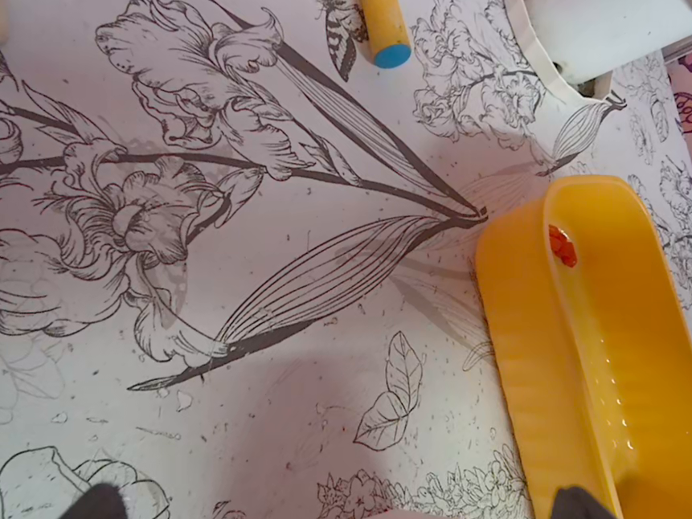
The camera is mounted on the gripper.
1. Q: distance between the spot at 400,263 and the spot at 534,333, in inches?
3.5
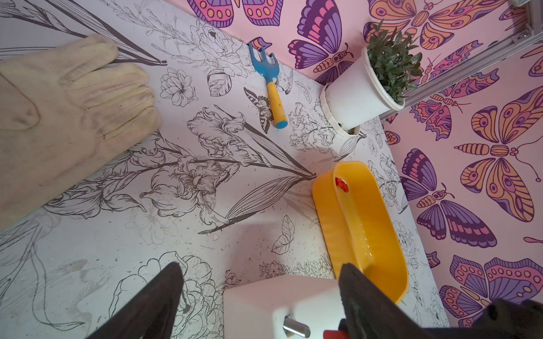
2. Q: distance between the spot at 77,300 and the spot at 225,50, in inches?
16.1
